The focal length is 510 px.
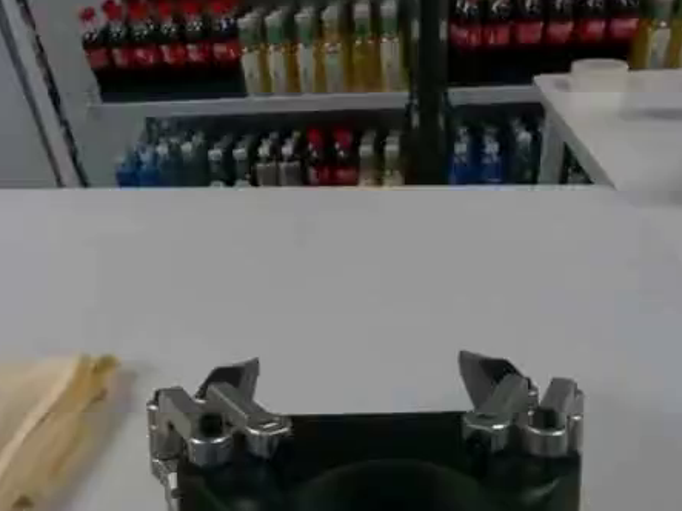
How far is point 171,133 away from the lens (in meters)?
1.67

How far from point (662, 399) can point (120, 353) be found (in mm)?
382

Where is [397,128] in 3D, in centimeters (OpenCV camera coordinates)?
(16.6, -36.8, 148.4)

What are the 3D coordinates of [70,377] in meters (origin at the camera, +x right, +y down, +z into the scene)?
(-0.187, 0.084, 0.351)

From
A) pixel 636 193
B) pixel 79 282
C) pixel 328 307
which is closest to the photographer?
pixel 328 307

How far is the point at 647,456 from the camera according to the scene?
281 millimetres

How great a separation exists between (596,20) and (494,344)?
1104 millimetres

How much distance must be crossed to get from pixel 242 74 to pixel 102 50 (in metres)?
0.38

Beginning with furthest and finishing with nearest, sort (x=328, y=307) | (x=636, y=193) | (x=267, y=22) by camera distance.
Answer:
(x=267, y=22), (x=636, y=193), (x=328, y=307)

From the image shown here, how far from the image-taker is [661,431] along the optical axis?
0.29 m

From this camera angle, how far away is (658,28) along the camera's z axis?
3.760 feet

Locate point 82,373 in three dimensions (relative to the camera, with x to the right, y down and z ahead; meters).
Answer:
(-0.179, 0.081, 0.352)

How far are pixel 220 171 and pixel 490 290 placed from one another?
1175 millimetres

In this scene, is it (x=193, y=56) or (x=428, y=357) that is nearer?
(x=428, y=357)

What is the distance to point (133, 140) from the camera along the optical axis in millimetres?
1731

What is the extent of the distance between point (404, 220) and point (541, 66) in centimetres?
91.0

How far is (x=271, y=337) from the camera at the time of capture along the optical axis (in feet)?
1.30

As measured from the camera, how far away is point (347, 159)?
1.39 metres

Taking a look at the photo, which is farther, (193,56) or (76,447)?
(193,56)

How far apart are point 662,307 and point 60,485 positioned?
1.431 feet

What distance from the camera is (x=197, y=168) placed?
4.833ft

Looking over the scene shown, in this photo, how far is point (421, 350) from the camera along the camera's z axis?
0.37m
